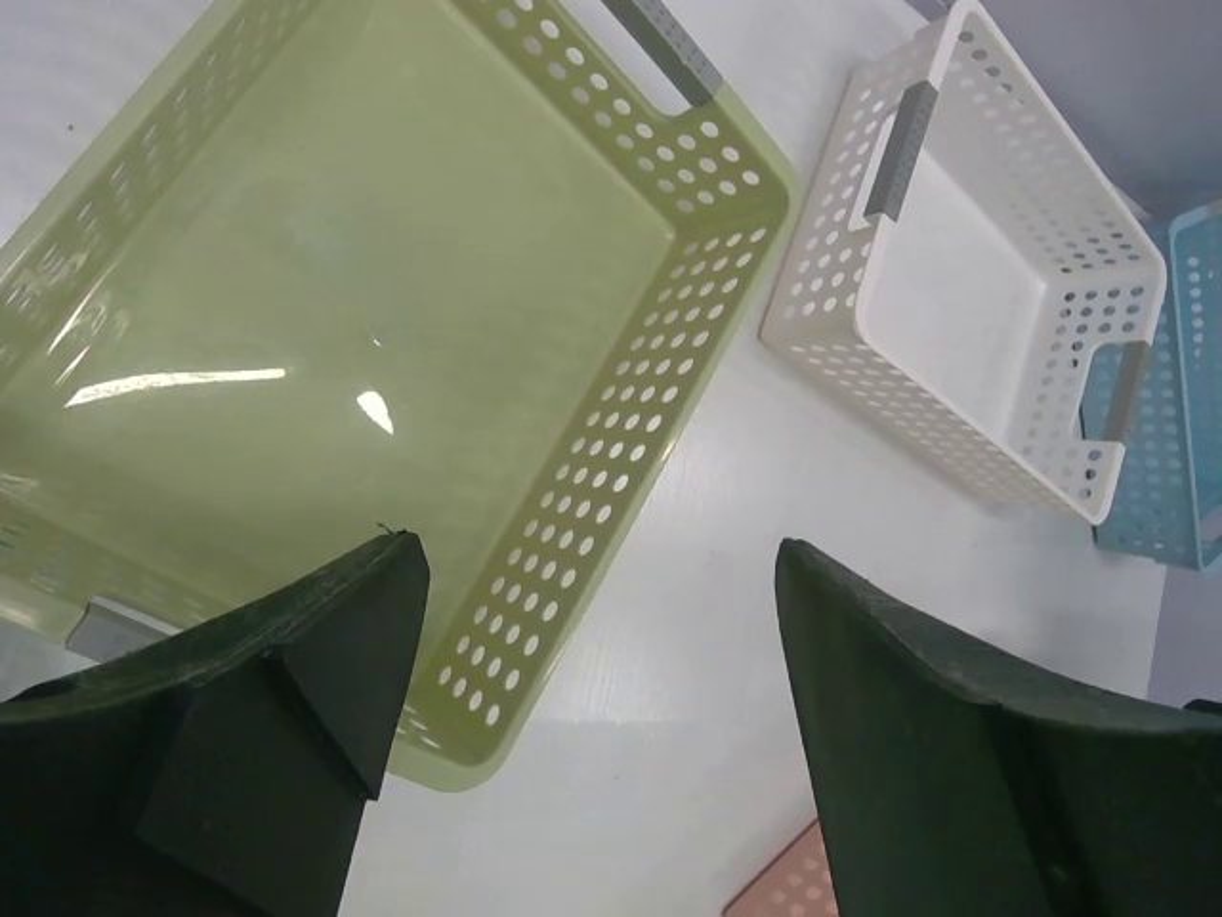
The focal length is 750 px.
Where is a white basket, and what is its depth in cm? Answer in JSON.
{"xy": [955, 287], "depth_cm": 54.1}
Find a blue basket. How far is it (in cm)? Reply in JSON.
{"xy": [1184, 423], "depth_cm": 57.8}
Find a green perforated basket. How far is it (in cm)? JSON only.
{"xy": [611, 442], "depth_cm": 33.7}
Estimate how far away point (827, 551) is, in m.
0.485
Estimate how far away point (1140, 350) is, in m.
0.532
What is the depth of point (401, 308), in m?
0.326
